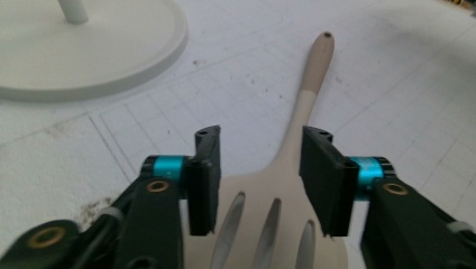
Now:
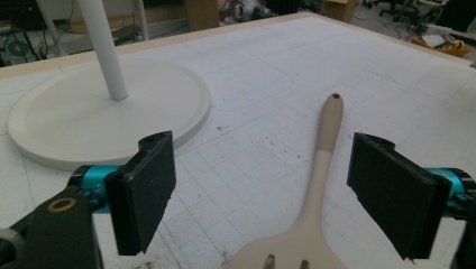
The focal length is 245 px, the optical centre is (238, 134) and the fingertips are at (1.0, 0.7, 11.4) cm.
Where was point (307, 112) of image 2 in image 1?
[294, 51]
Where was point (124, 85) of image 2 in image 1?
[82, 5]
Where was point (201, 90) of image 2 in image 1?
[177, 19]
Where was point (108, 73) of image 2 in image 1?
out of view
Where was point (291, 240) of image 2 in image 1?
[264, 179]
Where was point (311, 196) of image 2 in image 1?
[290, 137]
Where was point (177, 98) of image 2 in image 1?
[148, 26]
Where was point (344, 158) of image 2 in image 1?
[329, 101]
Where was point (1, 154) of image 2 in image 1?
out of view
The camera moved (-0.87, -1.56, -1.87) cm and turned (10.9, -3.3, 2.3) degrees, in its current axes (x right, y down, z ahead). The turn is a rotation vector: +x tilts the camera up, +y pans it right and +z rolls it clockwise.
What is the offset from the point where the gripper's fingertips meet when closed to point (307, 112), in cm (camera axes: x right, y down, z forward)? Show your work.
Match in image 1: (294, 51)
Lens distortion: small
Without the rotation = (294, 51) rotated by (-10.9, 3.3, -2.3) degrees = (304, 97)
Parallax in y = 97 - 112 = -15 px
Pixels from centre = 97 - 134 = -37 px
Depth = (focal length × move down - pixels from centre × move ahead) / parallax = (245 × (-1.56) - (-37) × (-1.87)) / (-15) = (-382.2 - 69.19) / (-15) = -451.39 / (-15) = 30.1 cm
Right of the camera = (x - centre x) × depth / focal length = (307 - 238) × 30.1 / 245 = 8.5 cm
Down from the camera = (y - centre y) × depth / focal length = (112 - 134) × 30.1 / 245 = -2.7 cm
Offset = (right, down, depth) - fingertips = (8.5, -2.7, 30.1) - (1.0, 0.7, 11.4) = (7.5, -3.4, 18.7) cm
Between the fingers? no
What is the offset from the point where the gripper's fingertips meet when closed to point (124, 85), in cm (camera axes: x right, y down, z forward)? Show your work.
Match in image 1: (82, 5)
Lens distortion: small, but the point shifts too little to triangulate reliably
Depth ≈ 27.5 cm
Right of the camera = (x - centre x) × depth / focal length = (124 - 238) × 27.5 / 245 = -12.8 cm
Down from the camera = (y - centre y) × depth / focal length = (85 - 134) × 27.5 / 245 = -5.5 cm
Offset = (right, down, depth) - fingertips = (-12.8, -5.5, 27.5) - (1.0, 0.7, 11.4) = (-13.8, -6.2, 16.1) cm
Between the fingers? no
